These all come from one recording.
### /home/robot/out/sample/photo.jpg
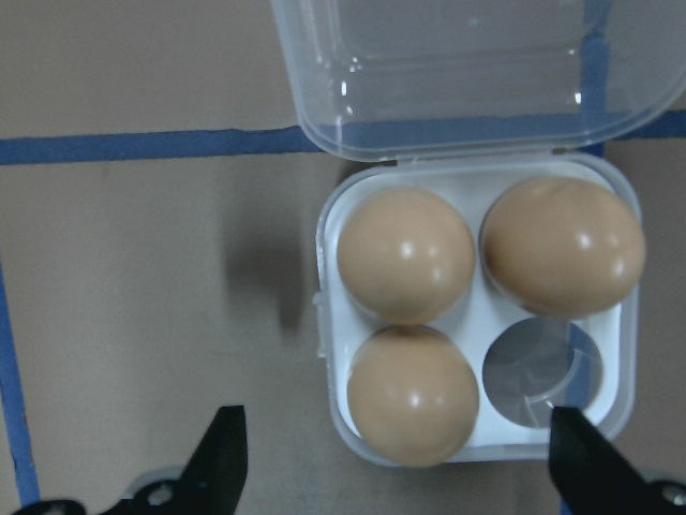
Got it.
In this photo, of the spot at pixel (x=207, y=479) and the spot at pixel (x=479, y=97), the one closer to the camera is the spot at pixel (x=207, y=479).
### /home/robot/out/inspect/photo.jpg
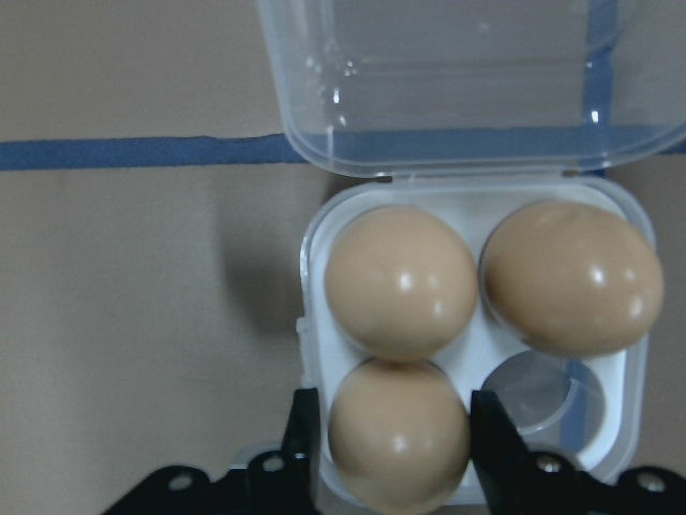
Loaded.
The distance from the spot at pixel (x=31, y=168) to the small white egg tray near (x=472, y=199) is 0.154 metres.
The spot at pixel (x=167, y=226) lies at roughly 0.182 metres from the camera.
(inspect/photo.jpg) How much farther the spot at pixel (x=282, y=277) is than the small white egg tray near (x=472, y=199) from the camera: 0.040 metres.
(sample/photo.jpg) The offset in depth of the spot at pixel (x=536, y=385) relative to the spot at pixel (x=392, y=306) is 0.057 metres.
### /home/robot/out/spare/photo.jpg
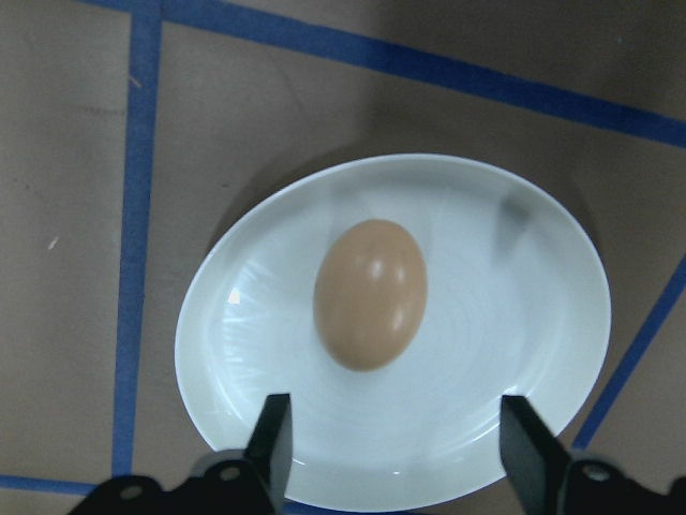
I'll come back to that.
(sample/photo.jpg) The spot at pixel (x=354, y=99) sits 0.188 metres from the camera.
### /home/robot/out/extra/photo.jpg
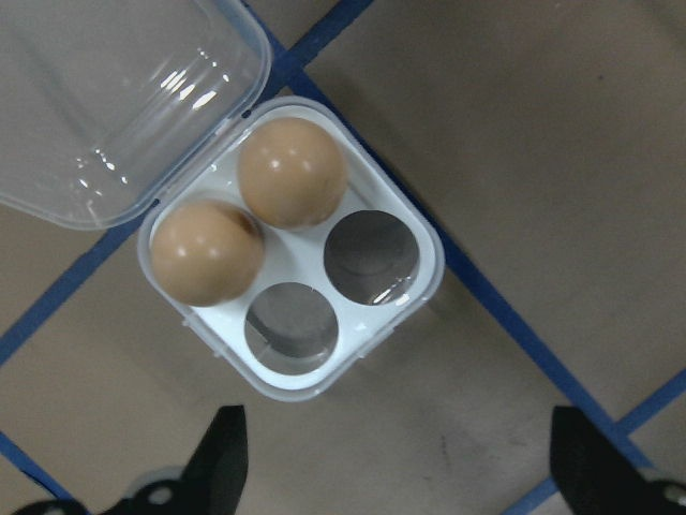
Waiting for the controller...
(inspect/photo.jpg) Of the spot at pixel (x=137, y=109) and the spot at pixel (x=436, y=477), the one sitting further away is the spot at pixel (x=137, y=109).
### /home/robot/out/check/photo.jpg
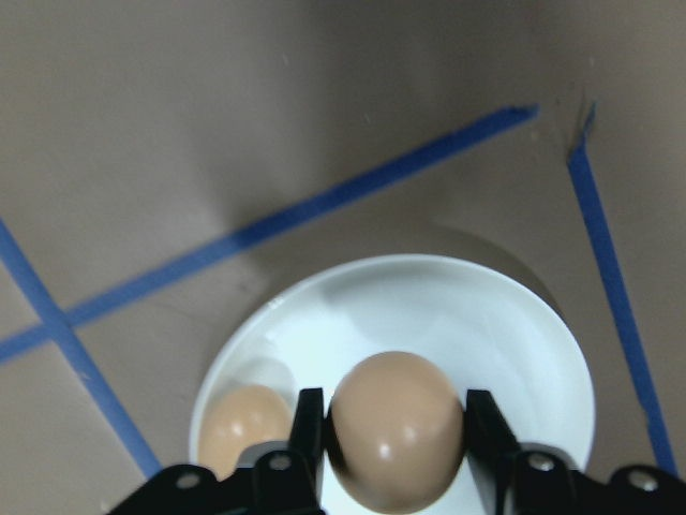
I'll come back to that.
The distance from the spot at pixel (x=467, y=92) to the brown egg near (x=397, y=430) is 0.140 metres.
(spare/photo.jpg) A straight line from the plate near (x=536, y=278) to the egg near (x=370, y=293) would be 0.073 metres long.
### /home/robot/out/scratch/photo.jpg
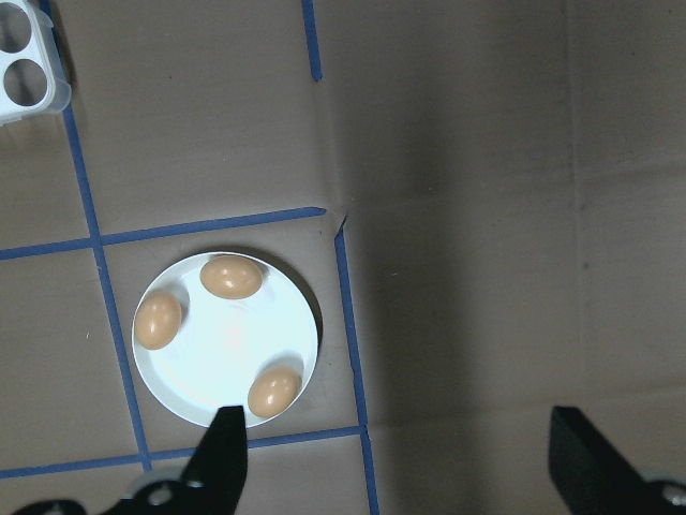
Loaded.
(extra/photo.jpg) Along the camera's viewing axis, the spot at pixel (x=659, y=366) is 0.247 metres out.
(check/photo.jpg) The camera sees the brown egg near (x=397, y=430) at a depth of 0.129 metres.
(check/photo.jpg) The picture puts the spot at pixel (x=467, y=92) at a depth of 0.204 metres.
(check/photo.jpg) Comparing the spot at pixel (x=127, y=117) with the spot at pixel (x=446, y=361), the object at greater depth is the spot at pixel (x=446, y=361).
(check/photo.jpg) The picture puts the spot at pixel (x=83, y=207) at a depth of 0.201 metres.
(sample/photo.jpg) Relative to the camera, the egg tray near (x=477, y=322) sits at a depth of 0.169 metres.
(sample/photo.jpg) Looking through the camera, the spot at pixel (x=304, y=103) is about 0.189 metres away.
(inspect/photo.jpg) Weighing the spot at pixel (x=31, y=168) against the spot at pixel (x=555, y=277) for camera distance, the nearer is the spot at pixel (x=555, y=277).
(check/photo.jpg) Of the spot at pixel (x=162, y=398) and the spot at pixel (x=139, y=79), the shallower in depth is the spot at pixel (x=139, y=79).
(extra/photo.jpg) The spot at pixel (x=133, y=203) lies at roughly 0.240 metres from the camera.
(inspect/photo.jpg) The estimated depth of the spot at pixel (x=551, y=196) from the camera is 0.144 metres.
